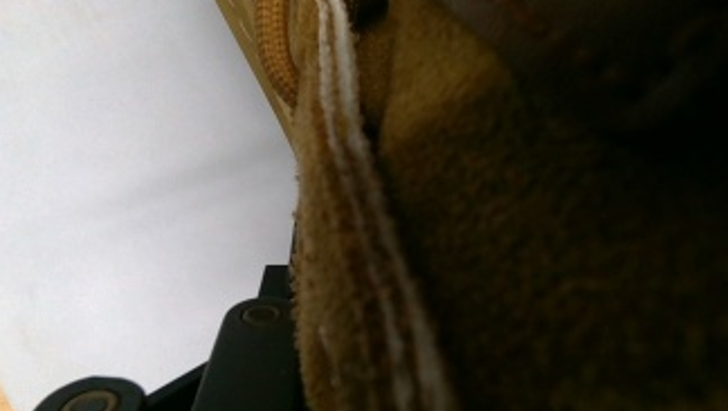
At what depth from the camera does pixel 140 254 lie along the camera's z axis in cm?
17.8

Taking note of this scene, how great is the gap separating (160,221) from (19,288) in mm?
64

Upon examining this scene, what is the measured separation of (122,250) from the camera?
17.7 cm

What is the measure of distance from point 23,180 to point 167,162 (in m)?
0.054

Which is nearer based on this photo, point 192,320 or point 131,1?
point 131,1

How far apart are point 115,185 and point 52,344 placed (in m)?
0.072

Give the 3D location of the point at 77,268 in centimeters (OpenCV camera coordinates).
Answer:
(-10.9, 2.4, 17.8)

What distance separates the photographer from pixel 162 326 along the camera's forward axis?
18.5cm

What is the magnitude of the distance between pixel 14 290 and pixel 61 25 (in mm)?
101

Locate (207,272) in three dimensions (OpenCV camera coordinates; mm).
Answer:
(-59, 26, 181)

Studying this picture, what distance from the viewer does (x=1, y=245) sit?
17.4 centimetres

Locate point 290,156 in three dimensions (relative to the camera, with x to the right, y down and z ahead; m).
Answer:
(-0.026, -0.017, 0.173)

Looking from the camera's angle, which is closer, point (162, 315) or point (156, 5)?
point (156, 5)

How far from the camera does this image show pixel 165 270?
0.591ft

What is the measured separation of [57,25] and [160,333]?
0.383ft

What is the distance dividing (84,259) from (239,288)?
0.196 ft

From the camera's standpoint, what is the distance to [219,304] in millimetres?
184

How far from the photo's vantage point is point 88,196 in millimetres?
172

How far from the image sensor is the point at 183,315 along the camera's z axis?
0.605ft

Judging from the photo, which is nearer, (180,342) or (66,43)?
(66,43)

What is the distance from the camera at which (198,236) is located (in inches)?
7.00
